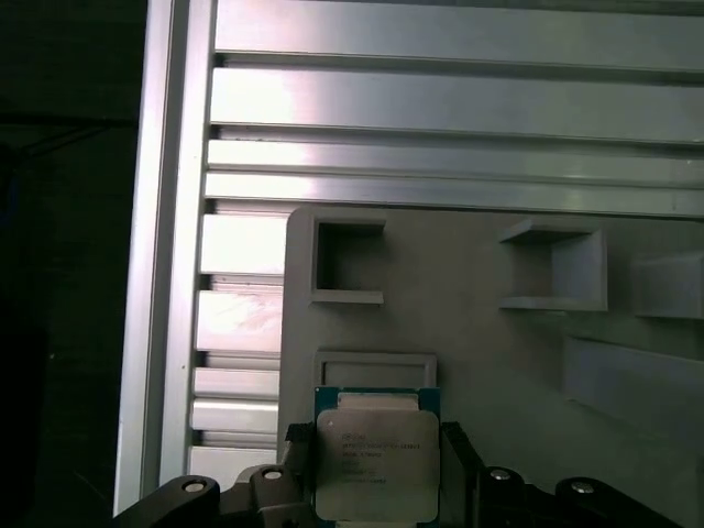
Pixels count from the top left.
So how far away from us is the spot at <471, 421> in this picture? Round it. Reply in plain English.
Roughly 0.22m from the viewpoint.
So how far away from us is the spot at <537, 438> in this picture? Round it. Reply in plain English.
0.22m or so.
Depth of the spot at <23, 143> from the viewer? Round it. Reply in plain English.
Looks like 1.00m.
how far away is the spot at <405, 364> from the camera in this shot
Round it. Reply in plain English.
It's about 0.21m away.
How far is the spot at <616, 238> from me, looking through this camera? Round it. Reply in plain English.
Somewhere near 0.22m.
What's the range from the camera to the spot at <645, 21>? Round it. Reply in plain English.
0.23m.
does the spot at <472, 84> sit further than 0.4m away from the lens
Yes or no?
No
